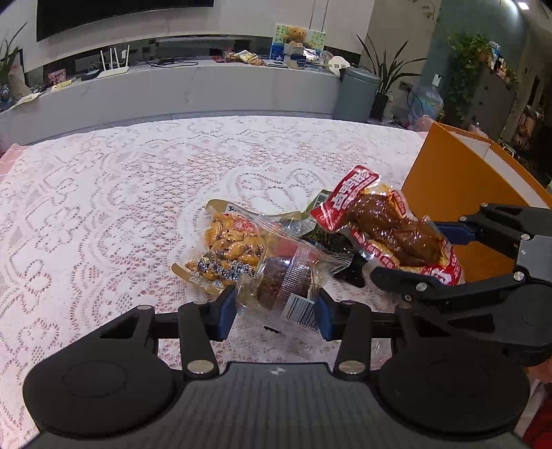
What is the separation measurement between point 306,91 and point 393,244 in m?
1.660

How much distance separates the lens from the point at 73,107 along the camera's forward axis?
1.075 metres

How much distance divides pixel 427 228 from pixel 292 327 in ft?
0.418

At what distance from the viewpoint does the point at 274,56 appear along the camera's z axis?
150.8 cm

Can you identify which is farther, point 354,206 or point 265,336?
point 354,206

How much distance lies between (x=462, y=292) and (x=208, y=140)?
362 mm

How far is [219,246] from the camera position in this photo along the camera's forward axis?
195mm

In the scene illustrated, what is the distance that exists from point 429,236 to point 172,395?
189 mm

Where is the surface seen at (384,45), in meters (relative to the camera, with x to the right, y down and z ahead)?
(0.885, -1.530, 1.591)

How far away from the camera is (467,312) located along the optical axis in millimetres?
106

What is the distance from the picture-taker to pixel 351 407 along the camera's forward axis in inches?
1.77

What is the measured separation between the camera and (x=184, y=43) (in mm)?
1320

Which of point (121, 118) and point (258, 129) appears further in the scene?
point (121, 118)

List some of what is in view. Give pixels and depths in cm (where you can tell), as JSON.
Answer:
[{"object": "worktop", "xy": [121, 193], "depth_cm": 25.1}, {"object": "clear-wrapped brown snack", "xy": [285, 282]}, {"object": "white router", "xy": [114, 67], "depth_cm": 115.0}, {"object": "long grey ledge", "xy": [207, 86], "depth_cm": 134.5}, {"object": "dark packet", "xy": [340, 247], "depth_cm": 21.3}]

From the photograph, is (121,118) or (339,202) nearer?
(339,202)

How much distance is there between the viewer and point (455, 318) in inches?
4.17

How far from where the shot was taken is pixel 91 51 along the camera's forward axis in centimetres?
104.9

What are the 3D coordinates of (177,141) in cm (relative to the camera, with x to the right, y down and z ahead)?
(-14.8, -13.2, 34.6)
